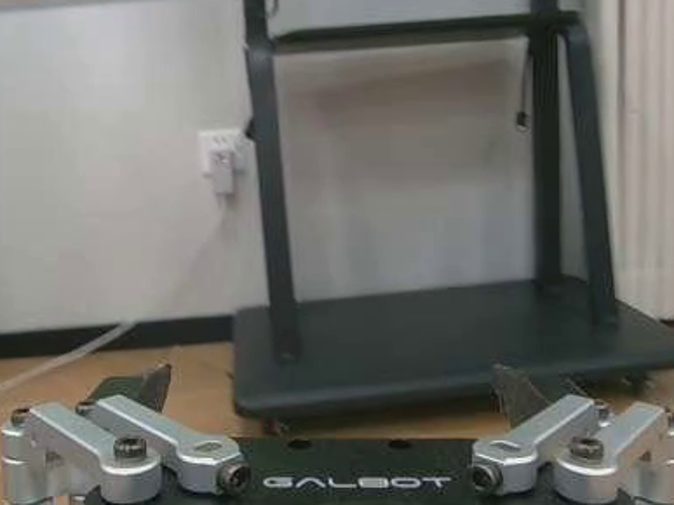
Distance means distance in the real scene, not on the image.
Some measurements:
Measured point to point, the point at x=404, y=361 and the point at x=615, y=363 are 0.302 metres apart.
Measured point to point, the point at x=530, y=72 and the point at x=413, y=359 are 0.583 metres apart.
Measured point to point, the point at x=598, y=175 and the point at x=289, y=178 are 0.565 metres apart.
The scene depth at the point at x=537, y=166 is 1.286 metres.
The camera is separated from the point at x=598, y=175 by 1.115 metres.
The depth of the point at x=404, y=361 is 1.049 metres.
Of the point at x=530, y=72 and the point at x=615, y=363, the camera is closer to the point at x=615, y=363.
